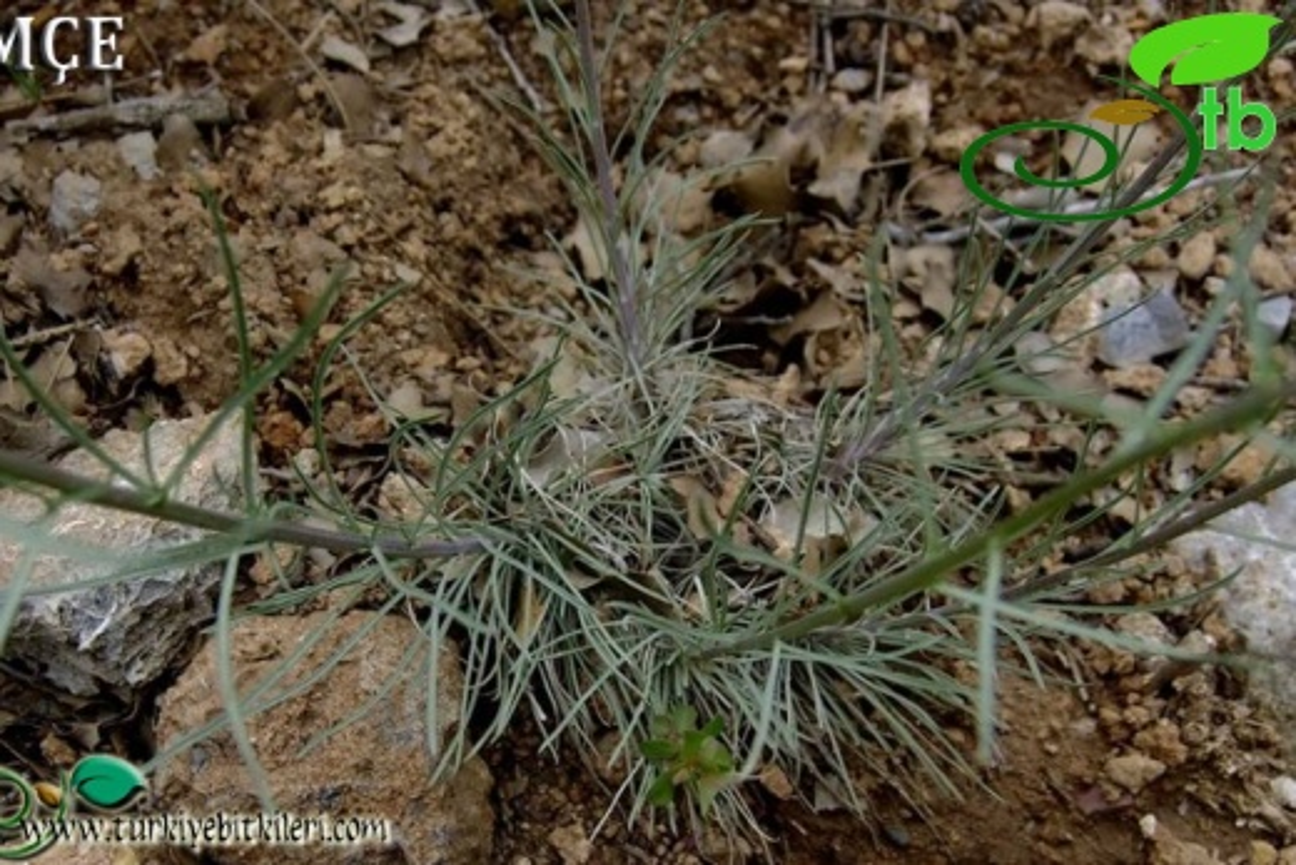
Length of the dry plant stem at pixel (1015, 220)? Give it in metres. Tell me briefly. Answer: Physically, the dry plant stem at pixel (1015, 220) is about 0.115m in length.
